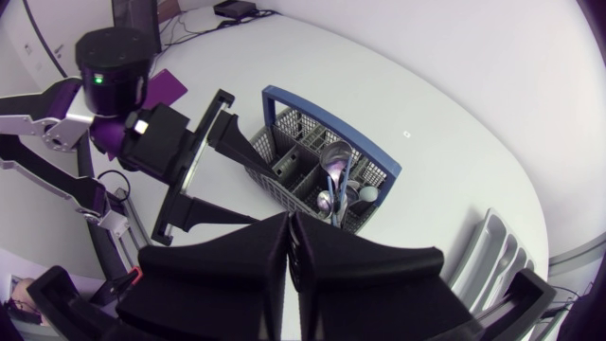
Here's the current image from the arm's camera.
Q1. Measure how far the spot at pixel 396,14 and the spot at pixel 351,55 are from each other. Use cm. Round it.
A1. ~22 cm

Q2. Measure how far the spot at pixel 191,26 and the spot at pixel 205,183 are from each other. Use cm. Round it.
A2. ~93 cm

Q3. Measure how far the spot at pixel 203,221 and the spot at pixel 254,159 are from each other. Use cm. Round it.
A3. ~8 cm

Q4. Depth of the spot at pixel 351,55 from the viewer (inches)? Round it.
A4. ~26 in

